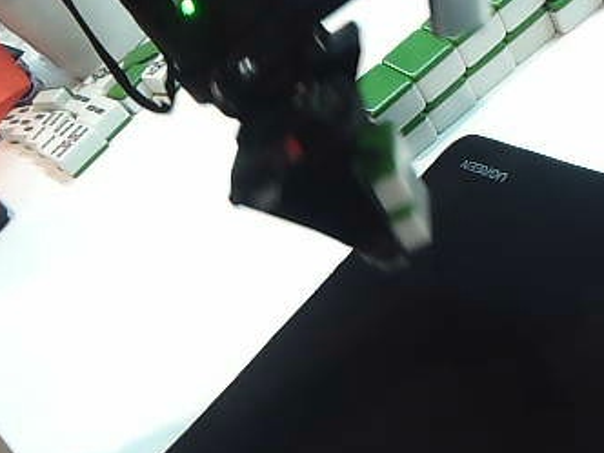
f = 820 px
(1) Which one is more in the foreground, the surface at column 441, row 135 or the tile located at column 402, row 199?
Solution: the tile located at column 402, row 199
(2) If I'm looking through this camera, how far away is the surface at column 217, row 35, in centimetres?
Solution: 31.8 cm
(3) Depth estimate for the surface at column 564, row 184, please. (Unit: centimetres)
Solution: 41.9 cm
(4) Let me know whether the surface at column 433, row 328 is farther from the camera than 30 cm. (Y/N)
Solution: Y
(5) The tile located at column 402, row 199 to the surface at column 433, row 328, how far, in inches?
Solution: 3.3 in
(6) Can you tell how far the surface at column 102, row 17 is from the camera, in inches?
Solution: 34.1 in
